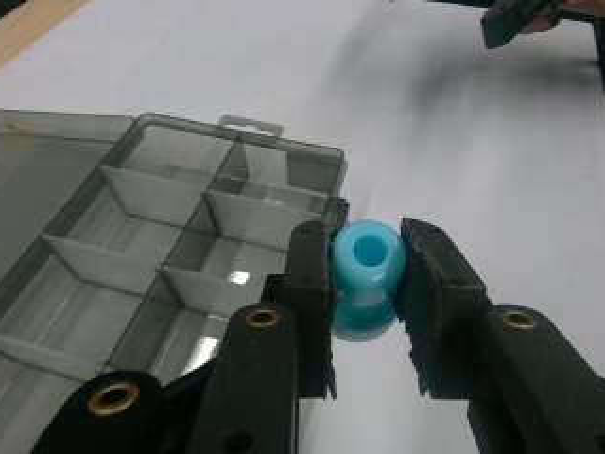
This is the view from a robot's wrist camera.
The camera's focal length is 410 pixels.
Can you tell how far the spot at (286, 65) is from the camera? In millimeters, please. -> about 361 millimeters
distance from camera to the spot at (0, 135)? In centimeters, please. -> about 30.5 centimeters
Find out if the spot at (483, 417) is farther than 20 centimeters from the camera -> no
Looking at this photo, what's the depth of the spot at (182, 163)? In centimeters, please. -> about 27.2 centimeters
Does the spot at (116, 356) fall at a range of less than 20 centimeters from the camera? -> yes
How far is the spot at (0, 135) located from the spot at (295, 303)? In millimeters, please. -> about 324 millimeters
